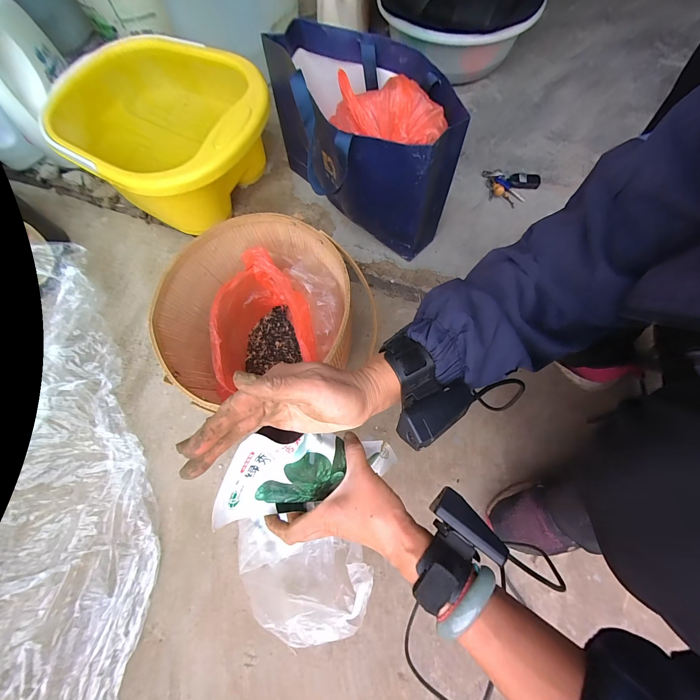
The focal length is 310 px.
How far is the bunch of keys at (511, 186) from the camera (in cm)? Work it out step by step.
Edges: (481, 175), (541, 181)
Physical size ≈ 12.4 cm
Size in the image = √((541 − 481)² + (181 − 175)²) = 60 px
Distance = focal length × physical size / size in the image = 310 × 12.4 / 60 = 64.1 cm
